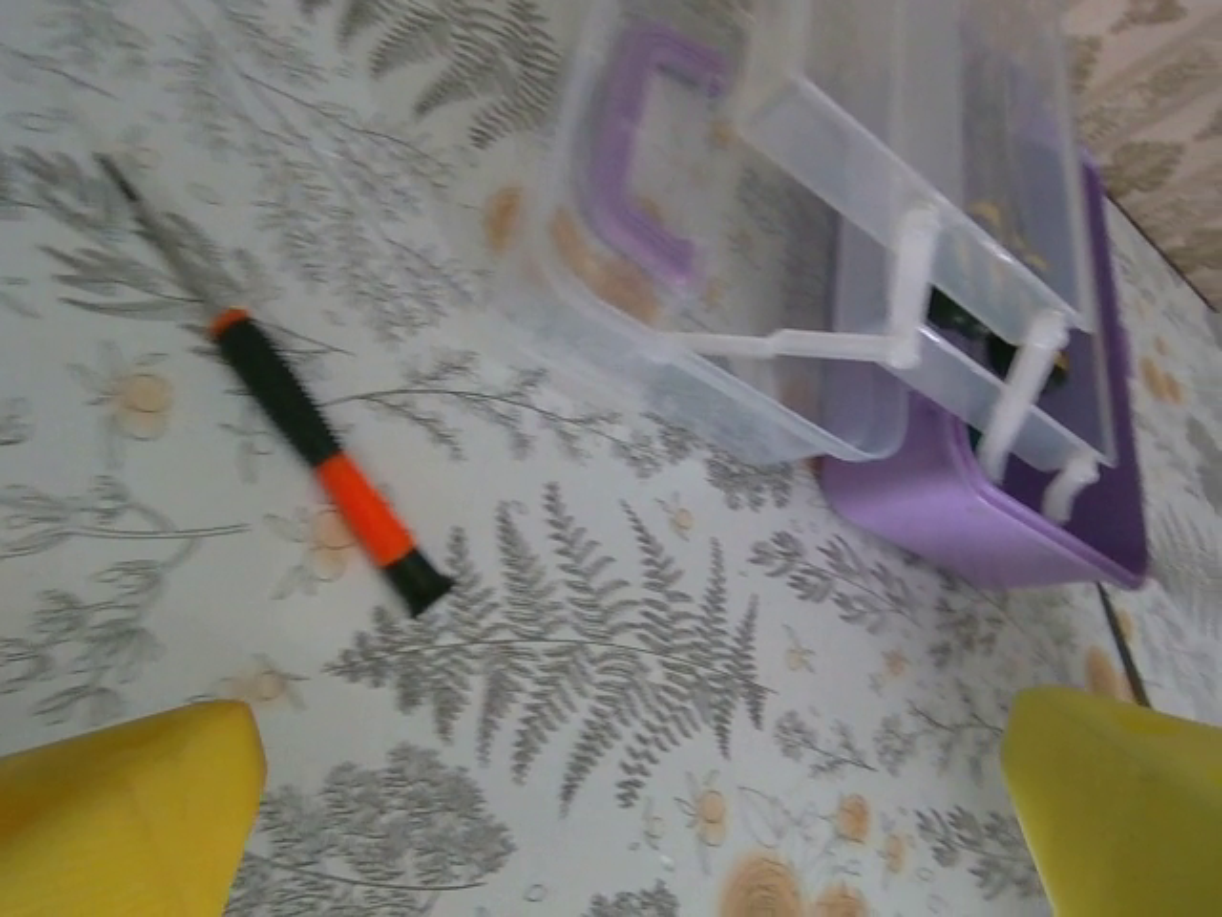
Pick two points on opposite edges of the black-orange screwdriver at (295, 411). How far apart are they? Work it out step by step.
Real size ≈ 14.6 cm
Edge pixels: (110, 157), (433, 600)
Size in the image = √((433 − 110)² + (600 − 157)²) = 548 px
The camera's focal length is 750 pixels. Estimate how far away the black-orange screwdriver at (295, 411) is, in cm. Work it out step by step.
Distance = focal length × real size ÷ size in the image = 750 × 14.6 ÷ 548 = 20.0 cm
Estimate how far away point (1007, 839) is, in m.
0.339
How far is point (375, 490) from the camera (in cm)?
21.3
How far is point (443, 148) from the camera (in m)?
0.257
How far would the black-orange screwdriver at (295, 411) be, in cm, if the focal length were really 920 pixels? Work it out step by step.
Distance = focal length × real size ÷ size in the image = 920 × 14.6 ÷ 548 = 24.5 cm
